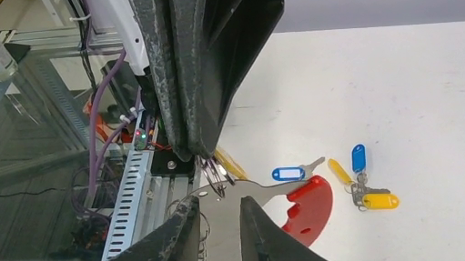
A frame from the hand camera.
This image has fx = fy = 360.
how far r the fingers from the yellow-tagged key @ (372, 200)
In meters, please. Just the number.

0.391

